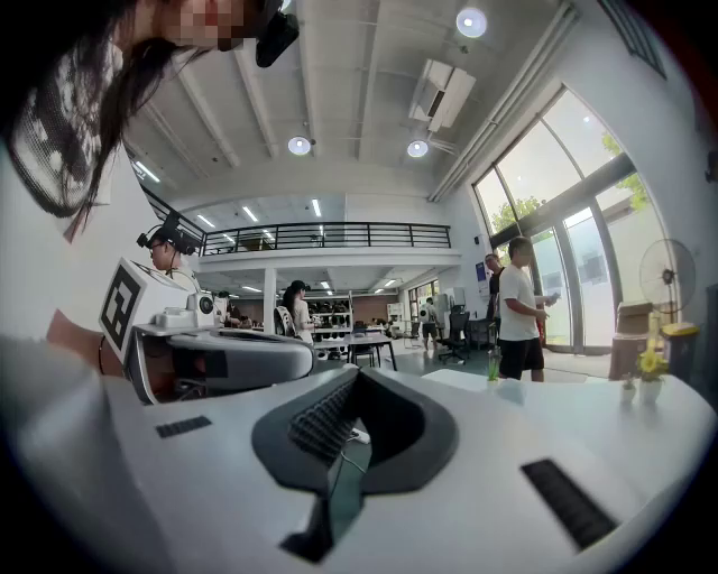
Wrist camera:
From this vantage point, how far off is the surface at (364, 218), in meters? Just the number. 4.77
Please determine how far apart the surface at (387, 287) and the surface at (469, 235) are. Use meters. Just the number. 3.27
Give the depth of the surface at (472, 285) relative to the camera. Use meters. Just the number. 4.00
depth from camera for the surface at (275, 181)
Use meters. Just the number. 4.32
Quick one: the surface at (458, 184) or the surface at (387, 287), which is farther out from the camera? surface at (387, 287)
